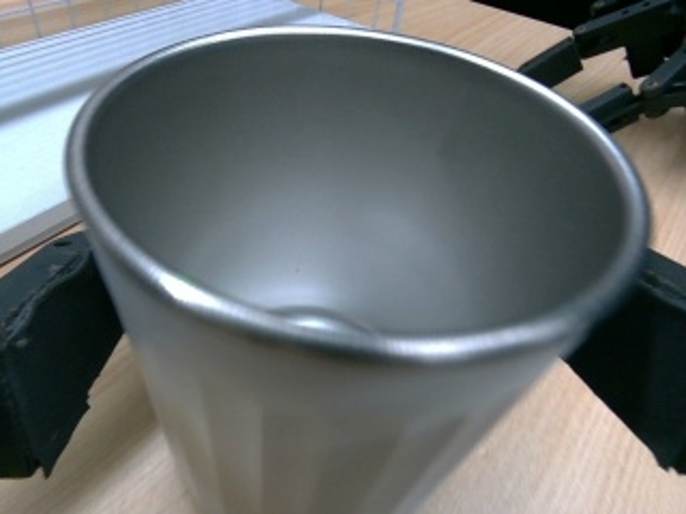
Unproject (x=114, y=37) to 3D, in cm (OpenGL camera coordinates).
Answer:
(-15.6, 15.0, -30.3)

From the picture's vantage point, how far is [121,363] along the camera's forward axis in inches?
5.70

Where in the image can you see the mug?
[350,266]

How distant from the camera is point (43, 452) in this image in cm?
6.6

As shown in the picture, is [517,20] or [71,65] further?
[517,20]

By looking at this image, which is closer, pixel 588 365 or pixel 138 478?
pixel 588 365

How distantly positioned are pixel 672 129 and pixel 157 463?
35.6cm

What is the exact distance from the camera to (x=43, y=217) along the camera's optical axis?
17.4cm

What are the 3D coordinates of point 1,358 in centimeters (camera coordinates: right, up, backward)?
(-4.5, -1.4, -5.7)

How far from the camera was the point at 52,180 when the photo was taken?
19.0 cm

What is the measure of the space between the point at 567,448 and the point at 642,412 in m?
0.087

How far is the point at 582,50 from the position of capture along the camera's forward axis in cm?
30.4

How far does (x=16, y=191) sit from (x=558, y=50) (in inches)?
12.40

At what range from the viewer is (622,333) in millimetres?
76

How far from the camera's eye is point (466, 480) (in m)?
0.139

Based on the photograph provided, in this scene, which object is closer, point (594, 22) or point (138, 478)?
point (138, 478)

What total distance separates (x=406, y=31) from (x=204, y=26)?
17.7 centimetres

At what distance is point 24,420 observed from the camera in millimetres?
62
